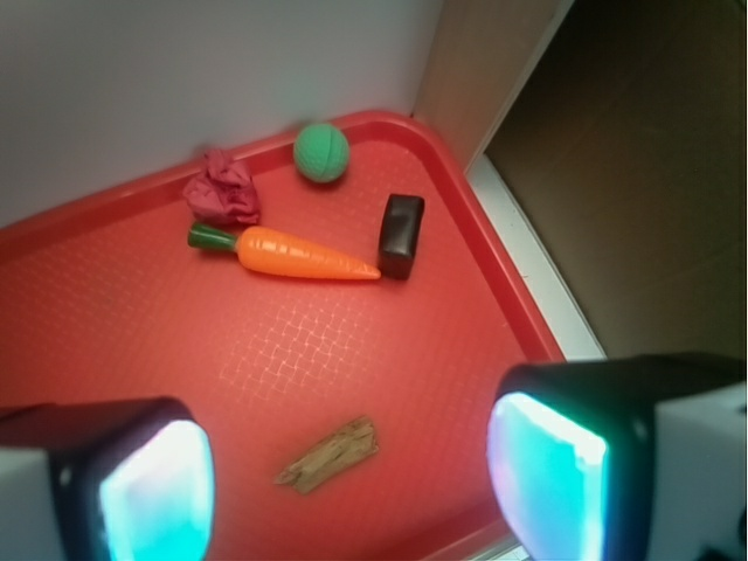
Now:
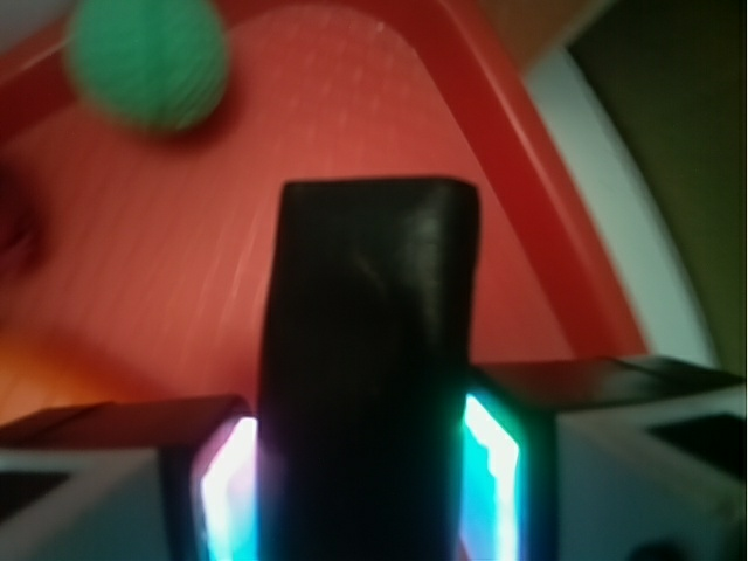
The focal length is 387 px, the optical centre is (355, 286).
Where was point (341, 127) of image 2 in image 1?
[388, 189]
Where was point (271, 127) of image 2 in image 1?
[359, 186]
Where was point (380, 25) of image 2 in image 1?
[406, 151]
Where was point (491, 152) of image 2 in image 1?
[451, 202]
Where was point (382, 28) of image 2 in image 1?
[407, 152]
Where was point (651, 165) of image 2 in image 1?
[531, 213]
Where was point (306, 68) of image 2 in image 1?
[375, 165]
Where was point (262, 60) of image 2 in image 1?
[357, 160]
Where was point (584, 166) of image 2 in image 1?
[500, 214]
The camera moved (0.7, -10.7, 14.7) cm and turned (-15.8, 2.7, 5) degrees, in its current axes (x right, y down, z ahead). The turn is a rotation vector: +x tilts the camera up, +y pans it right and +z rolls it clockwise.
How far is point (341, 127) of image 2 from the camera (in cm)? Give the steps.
Same point in image 1: (388, 189)
Lens distortion: small
With the camera's turn undone = (388, 189) rotated by (15.8, -2.7, -5) degrees = (358, 62)
Disparity in y = 62 - 127 = -65 px
Pixels from centre = 62 - 286 = -224 px
Depth = (focal length * move down - pixels from centre * move ahead) / disparity = (387 * (-10.7) - (-224) * 14.7) / (-65) = (-4140.9 - (-3292.8)) / (-65) = -848.1 / (-65) = 13.0 cm
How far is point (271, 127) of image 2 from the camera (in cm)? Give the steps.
Same point in image 1: (359, 186)
Lens distortion: small
With the camera's turn undone = (359, 186) rotated by (15.8, -2.7, -5) degrees = (325, 61)
Disparity in y = 61 - 127 = -66 px
Pixels from centre = 61 - 286 = -225 px
Depth = (focal length * move down - pixels from centre * move ahead) / disparity = (387 * (-10.7) - (-225) * 14.7) / (-66) = (-4140.9 - (-3307.5)) / (-66) = -833.4 / (-66) = 12.6 cm
